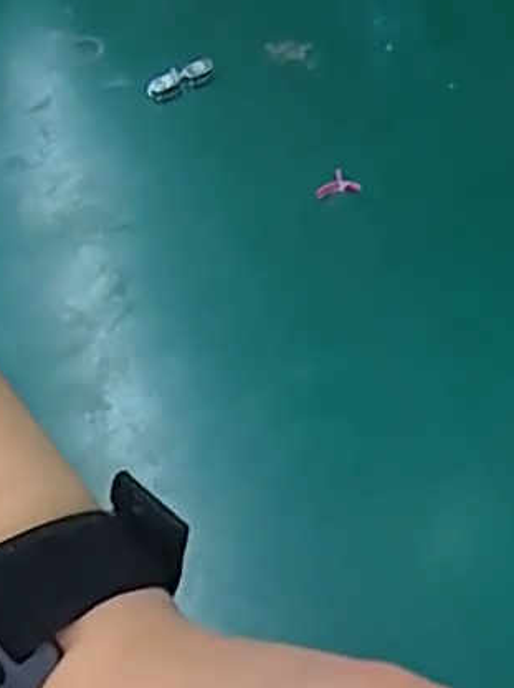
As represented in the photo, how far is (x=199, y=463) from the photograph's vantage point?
0.890 ft

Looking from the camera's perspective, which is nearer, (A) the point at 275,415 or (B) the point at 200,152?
(A) the point at 275,415

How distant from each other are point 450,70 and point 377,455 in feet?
0.506

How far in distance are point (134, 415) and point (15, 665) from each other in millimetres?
110

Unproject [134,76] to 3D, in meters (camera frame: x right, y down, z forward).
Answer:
(-0.044, -0.096, 0.342)

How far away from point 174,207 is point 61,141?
4.6cm

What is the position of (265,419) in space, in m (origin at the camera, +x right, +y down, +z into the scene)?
(0.002, 0.022, 0.277)

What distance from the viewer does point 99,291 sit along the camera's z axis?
29.5 cm

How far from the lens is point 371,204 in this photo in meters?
0.317

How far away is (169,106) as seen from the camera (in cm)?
33.8

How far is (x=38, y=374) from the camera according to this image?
0.936 ft

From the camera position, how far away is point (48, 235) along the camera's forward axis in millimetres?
305

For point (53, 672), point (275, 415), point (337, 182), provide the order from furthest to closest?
point (337, 182) → point (275, 415) → point (53, 672)

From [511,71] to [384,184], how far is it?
74 mm

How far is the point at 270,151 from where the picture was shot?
32.6 cm

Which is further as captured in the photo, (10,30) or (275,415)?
(10,30)

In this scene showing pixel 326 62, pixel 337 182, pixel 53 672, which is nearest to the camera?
pixel 53 672

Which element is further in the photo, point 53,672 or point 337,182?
point 337,182

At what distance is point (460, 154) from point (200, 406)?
128mm

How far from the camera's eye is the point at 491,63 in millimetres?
354

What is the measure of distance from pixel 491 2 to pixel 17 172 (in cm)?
18.9

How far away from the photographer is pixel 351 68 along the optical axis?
349mm

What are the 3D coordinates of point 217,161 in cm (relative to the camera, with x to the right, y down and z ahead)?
(-1.4, -6.2, 32.4)
